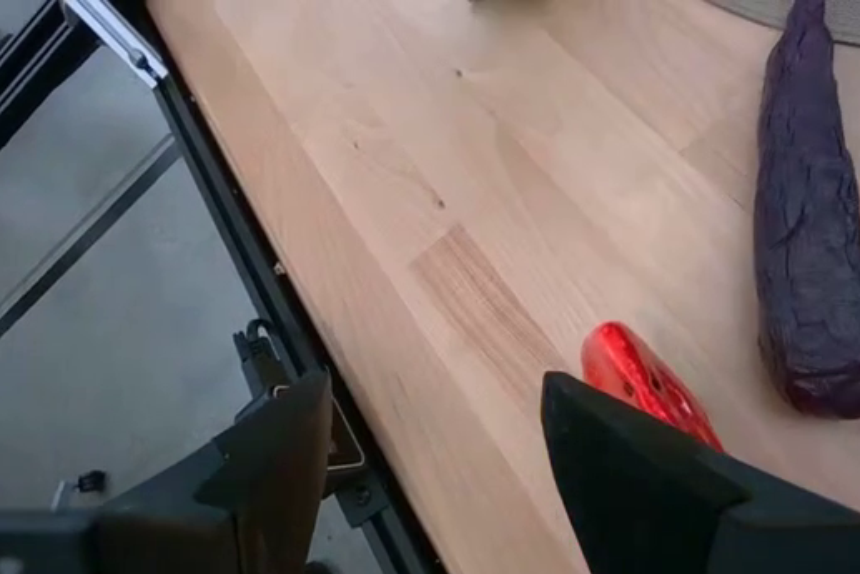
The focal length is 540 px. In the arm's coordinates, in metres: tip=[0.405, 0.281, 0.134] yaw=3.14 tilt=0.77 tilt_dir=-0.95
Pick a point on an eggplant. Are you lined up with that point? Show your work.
Eggplant: pixel (822, 321)
Going straight down, the gripper lands at: (585, 414)
Gap right in the picture ≈ 0.082 m
Gap up in the picture ≈ 0.026 m
Picture right, in the arm's axes = (cos(yaw), sin(yaw)) = (cos(3.14), sin(3.14)) = (-1.000, 0.002)
Picture up, in the arm's axes = (-sin(yaw), cos(yaw)) = (-0.002, -1.000)
Move = gap right × picture right + gap up × picture up = 0.082 × (-1.000, 0.002) + 0.026 × (-0.002, -1.000) = (-0.082, -0.026) m
Goal = tip + move = (0.405, 0.281) + (-0.082, -0.026) = (0.323, 0.255) m
Length of the move = √((-0.082)² + (-0.026)²) = 0.086 m
Lined up (within 0.02 m)? 0.086 ≥ 0.02, so no
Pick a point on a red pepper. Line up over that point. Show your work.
Red pepper: pixel (626, 371)
Going straight down, the gripper lands at: (585, 414)
Gap right in the picture ≈ 0.025 m
Gap up in the picture ≈ 0.010 m
Picture right, in the arm's axes = (cos(yaw), sin(yaw)) = (cos(3.14), sin(3.14)) = (-1.000, 0.002)
Picture up, in the arm's axes = (-sin(yaw), cos(yaw)) = (-0.002, -1.000)
Move = gap right × picture right + gap up × picture up = 0.025 × (-1.000, 0.002) + 0.010 × (-0.002, -1.000) = (-0.025, -0.010) m
Goal = tip + move = (0.405, 0.281) + (-0.025, -0.010) = (0.380, 0.271) m
Length of the move = √((-0.025)² + (-0.010)²) = 0.027 m
Lined up before the move (within 0.02 m)? 0.027 ≥ 0.02, so no
